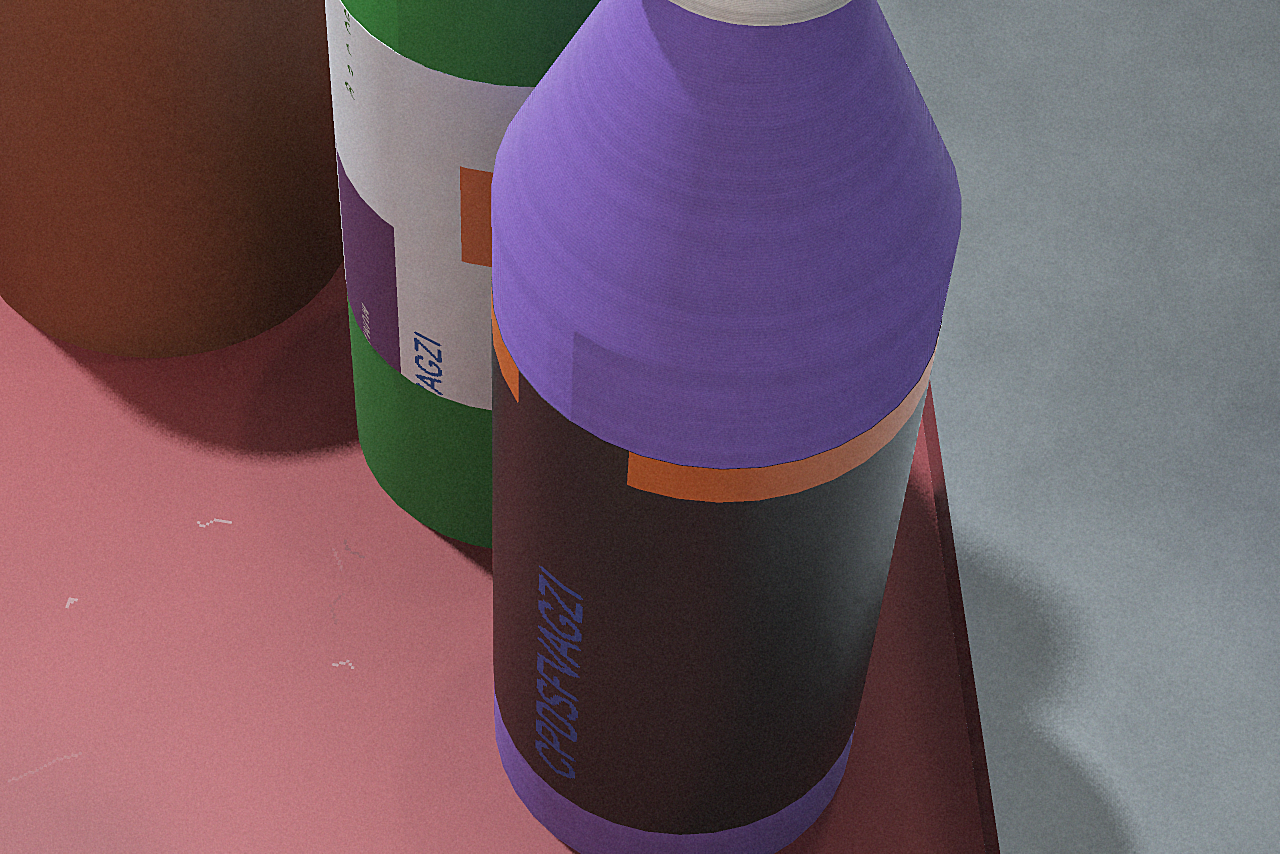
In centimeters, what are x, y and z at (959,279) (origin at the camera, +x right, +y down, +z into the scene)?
(5.9, -2.7, 48.3)

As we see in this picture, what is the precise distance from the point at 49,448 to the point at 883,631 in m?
0.150

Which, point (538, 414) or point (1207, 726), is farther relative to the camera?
point (1207, 726)

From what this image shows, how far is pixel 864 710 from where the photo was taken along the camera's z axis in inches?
17.35

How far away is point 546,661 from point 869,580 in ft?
0.161

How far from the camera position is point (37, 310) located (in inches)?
18.77

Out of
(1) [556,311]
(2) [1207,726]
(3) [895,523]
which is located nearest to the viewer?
(1) [556,311]

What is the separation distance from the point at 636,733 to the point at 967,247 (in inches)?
5.61

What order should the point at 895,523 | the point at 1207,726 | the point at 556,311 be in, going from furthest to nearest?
the point at 1207,726 > the point at 895,523 > the point at 556,311

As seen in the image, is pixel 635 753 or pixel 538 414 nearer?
pixel 538 414

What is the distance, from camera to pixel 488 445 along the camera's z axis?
0.433m

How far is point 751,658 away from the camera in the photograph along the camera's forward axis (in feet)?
1.210

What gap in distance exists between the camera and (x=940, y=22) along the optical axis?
1.716 feet

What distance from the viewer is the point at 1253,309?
48.2cm

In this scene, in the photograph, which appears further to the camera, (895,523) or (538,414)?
(895,523)

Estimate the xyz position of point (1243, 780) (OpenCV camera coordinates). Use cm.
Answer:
(9.7, 5.7, 42.3)

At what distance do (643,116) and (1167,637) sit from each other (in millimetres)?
176

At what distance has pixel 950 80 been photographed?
51.4 cm

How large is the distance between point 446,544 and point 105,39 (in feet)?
0.344

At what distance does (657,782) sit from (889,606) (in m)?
0.073

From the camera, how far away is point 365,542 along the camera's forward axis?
0.457m

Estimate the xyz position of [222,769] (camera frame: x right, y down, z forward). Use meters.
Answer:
(-0.068, 0.056, 0.429)

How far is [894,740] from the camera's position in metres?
0.437
